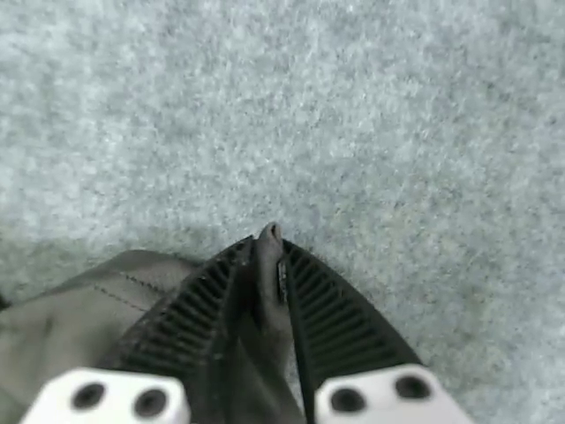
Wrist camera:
How far does the camera sit from point <295, 264>?
=> 0.120 meters
If you measured straight from point <237, 140> to point <218, 126> with a ruler, what would you get?
=> 0.007 meters
How far back from the lens is point <324, 279>?
=> 0.112 meters
How much distance separates the camera from point <449, 208>?
=> 0.134 meters
In the actual world, point <324, 279> is how far from point <66, 220>?
=> 0.080 meters
At what distance from the camera does point <66, 220> appear?
=> 0.124 meters
